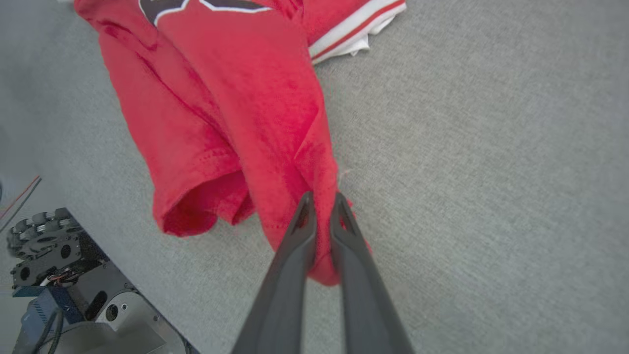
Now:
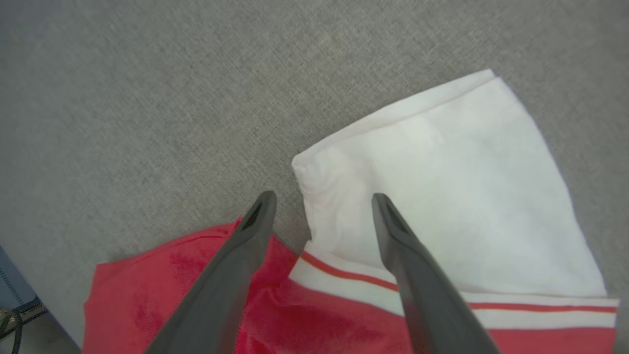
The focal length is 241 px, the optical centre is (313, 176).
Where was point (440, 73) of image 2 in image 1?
out of view
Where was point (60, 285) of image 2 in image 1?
[116, 184]
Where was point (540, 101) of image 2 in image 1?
out of view
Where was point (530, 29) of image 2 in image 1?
out of view
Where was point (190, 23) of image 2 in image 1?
out of view
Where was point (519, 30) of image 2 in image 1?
out of view
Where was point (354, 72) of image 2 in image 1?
out of view
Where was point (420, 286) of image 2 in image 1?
on the gripper
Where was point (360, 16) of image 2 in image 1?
out of view
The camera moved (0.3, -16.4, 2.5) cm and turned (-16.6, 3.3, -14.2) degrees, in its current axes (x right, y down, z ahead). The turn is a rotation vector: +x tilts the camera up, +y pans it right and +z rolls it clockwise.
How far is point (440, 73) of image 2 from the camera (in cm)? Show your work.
Match in image 1: out of view, so can't triangulate
Estimated depth ≈ 11.6 cm
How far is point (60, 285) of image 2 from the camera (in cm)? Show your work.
Match in image 1: (116, 184)
Lens distortion: too large to triangulate
Estimated depth ≈ 15.3 cm
